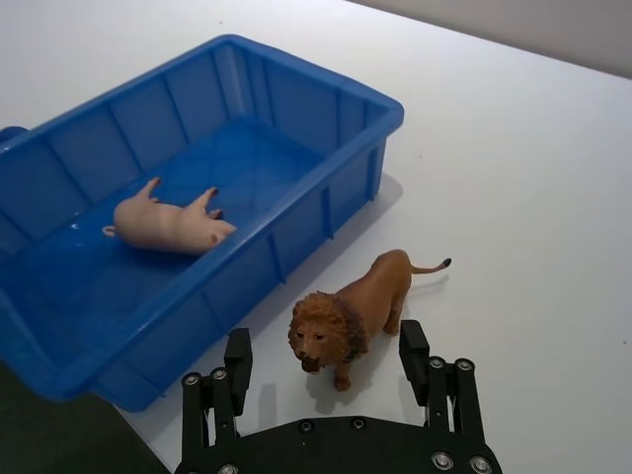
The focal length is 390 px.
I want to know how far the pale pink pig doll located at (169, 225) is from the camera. 247 mm or so.
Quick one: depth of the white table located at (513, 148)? Close to 322 mm.
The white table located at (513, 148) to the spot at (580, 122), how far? The distance is about 73 mm.
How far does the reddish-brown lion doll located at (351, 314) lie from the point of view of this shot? 170 mm or so.
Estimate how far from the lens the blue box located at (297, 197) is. 201 mm, roughly.
